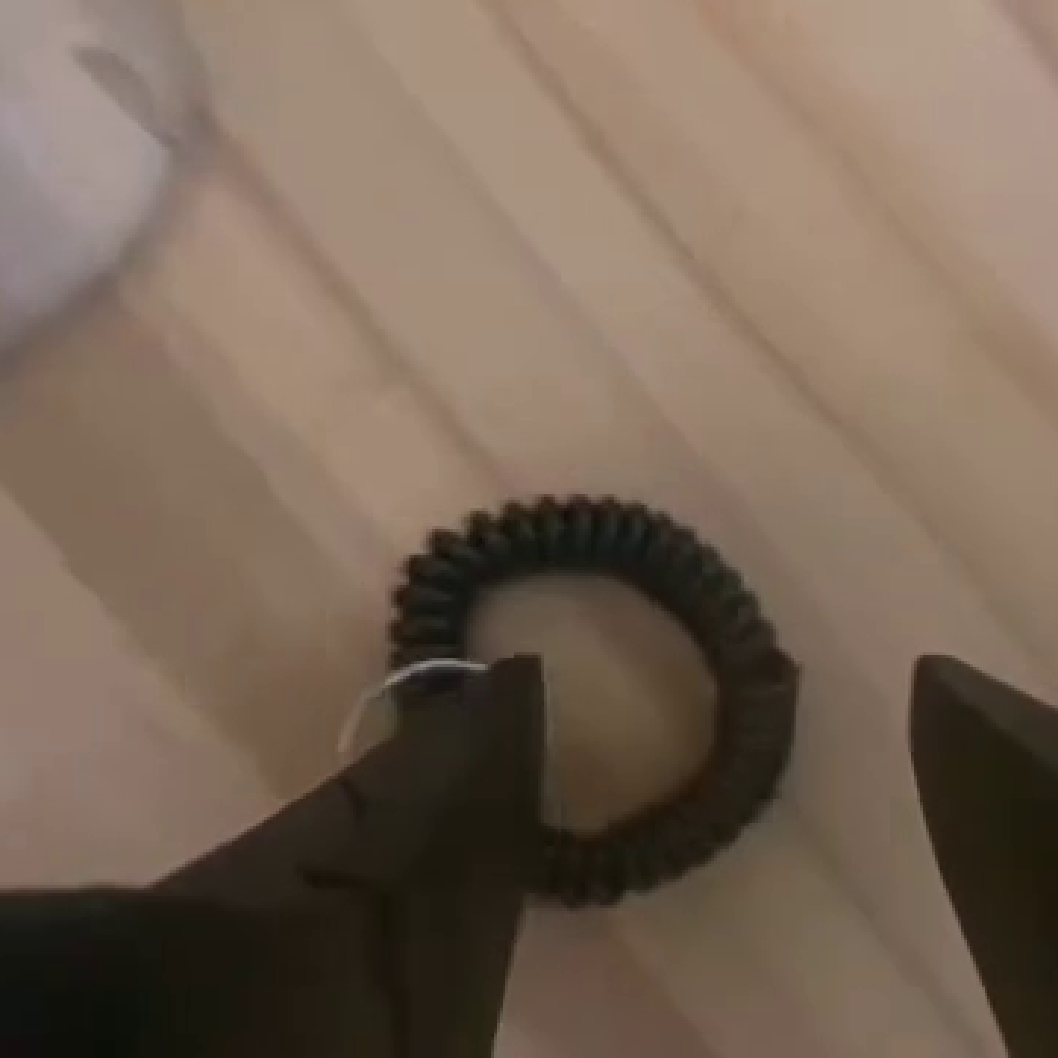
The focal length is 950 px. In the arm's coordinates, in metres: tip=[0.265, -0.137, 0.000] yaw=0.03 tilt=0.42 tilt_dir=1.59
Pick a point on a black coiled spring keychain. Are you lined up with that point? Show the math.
Black coiled spring keychain: pixel (595, 692)
Where the gripper would land: (723, 679)
Offset right in the picture ≈ -0.018 m
Offset up in the picture ≈ -0.002 m
Picture right, in the arm's axes = (cos(yaw), sin(yaw)) = (cos(0.03), sin(0.03)) = (1.000, 0.030)
Picture up, in the arm's axes = (-sin(yaw), cos(yaw)) = (-0.030, 1.000)
Move = offset right · picture right + offset up · picture up = -0.018 · (1.000, 0.030) + (-0.002) · (-0.030, 1.000) = (-0.018, -0.003) m
Target = tip + move = (0.265, -0.137) + (-0.018, -0.003) = (0.247, -0.140) m
Length of the move = √((-0.018)² + (-0.003)²) = 0.018 m
Lined up (within 0.02 m)? 0.018 < 0.02, so yes
